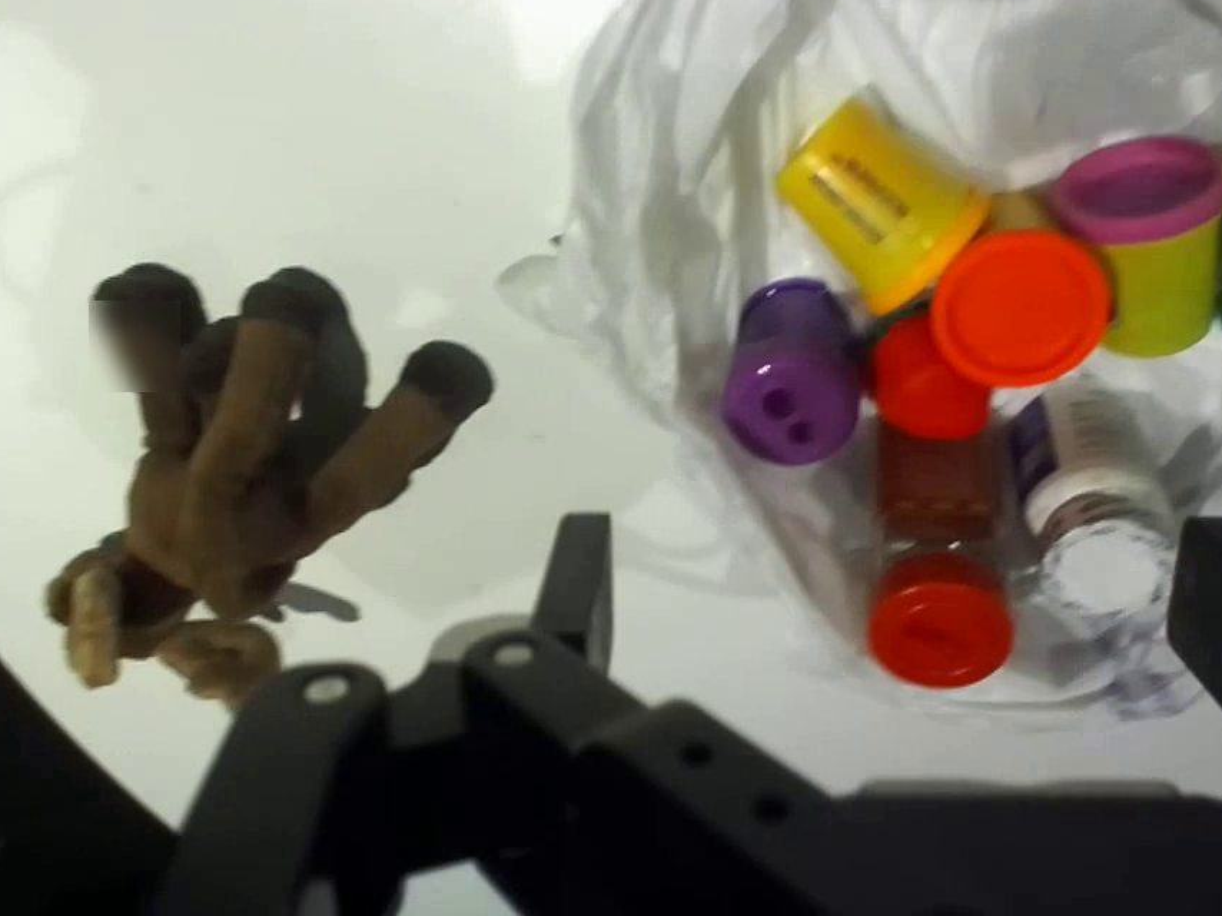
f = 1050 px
In reality, the orange-lidded tub at pixel (1020, 307) is five centimetres wide.
distance from the pink-lidded tub at pixel (1146, 235) to the orange-lidded tub at pixel (1020, 307) is roughly four centimetres
The distance separating the yellow tub at pixel (872, 199) and the red-capped bottle at pixel (940, 623) is roughly thirteen centimetres.
To fit around the yellow tub at pixel (872, 199), the fingers should spread six centimetres.
The white bottle at pixel (1102, 515) has a depth from the camera of thirty-two centimetres.
